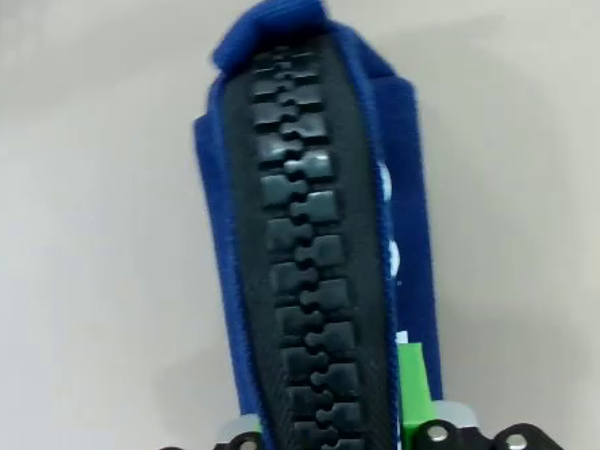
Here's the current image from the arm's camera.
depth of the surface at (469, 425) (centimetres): 10.9
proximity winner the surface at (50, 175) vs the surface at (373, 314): surface at (373, 314)
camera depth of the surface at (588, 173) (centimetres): 16.4
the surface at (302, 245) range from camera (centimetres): 8.0
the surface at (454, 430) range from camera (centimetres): 9.8
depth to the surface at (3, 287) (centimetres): 19.8
